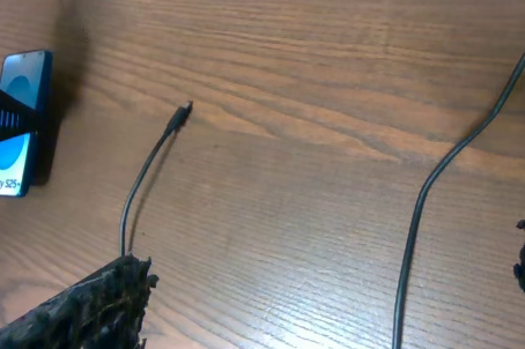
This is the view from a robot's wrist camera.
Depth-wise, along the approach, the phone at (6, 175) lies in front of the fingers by 24.9 centimetres.
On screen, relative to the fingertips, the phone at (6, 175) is higher.
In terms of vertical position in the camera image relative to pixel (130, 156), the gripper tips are further down.
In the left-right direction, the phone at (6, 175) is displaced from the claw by 31.4 centimetres to the left.
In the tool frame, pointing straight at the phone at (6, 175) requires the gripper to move down.
